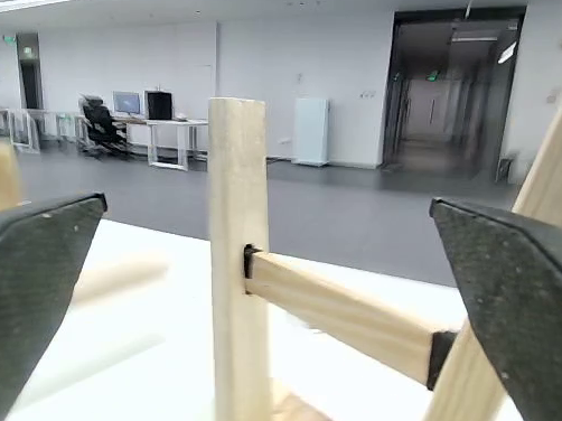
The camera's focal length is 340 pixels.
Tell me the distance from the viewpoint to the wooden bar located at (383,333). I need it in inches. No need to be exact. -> 6
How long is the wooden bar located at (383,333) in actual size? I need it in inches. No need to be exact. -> 4
